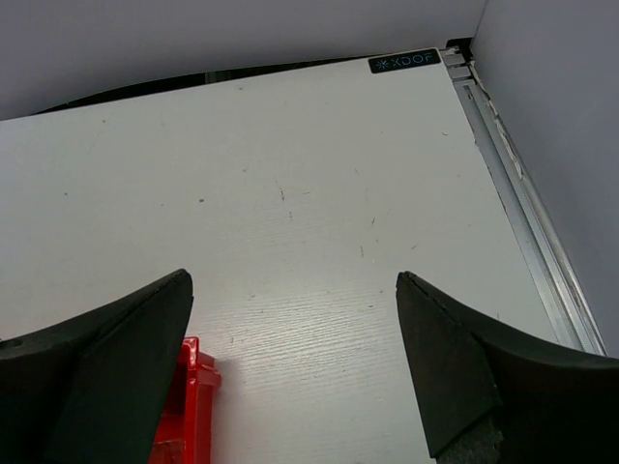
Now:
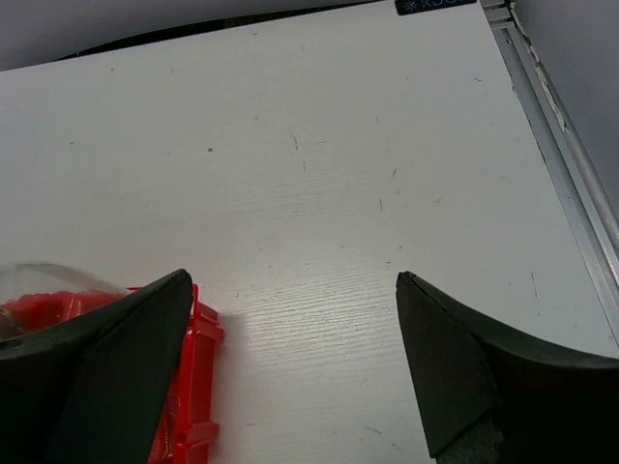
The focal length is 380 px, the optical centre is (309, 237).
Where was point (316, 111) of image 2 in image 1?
[300, 163]
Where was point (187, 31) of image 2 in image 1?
[175, 83]
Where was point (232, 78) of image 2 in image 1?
[220, 131]
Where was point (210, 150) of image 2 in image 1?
[201, 201]
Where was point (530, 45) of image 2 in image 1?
[489, 100]
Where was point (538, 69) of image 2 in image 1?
[497, 121]
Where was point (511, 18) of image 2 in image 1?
[471, 76]
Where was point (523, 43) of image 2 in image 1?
[483, 98]
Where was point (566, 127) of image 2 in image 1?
[523, 174]
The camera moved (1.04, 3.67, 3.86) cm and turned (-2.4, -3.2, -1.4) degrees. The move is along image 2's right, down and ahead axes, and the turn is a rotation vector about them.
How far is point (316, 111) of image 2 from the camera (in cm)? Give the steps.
Same point in image 1: (300, 163)
Lens distortion: small
With the camera's turn undone = (300, 163) rotated by (2.4, 3.2, 1.4) degrees = (323, 146)
Disparity in y = 146 − 111 = 35 px
Pixels from centre = 146 − 237 = -91 px
Depth = (focal length × move down − pixels from centre × move ahead) / disparity = (380 × 3.67 − (-91) × 3.86) / 35 = (1394.6 − (-351.26)) / 35 = 1745.86 / 35 = 49.9 cm
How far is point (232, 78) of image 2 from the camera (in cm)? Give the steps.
Same point in image 1: (220, 131)
Lens distortion: small
With the camera's turn undone = (220, 131) rotated by (2.4, 3.2, 1.4) degrees = (244, 113)
Disparity in y = 113 − 78 = 35 px
Pixels from centre = 113 − 237 = -124 px
Depth = (focal length × move down − pixels from centre × move ahead) / disparity = (380 × 3.67 − (-124) × 3.86) / 35 = (1394.6 − (-478.64)) / 35 = 1873.24 / 35 = 53.5 cm
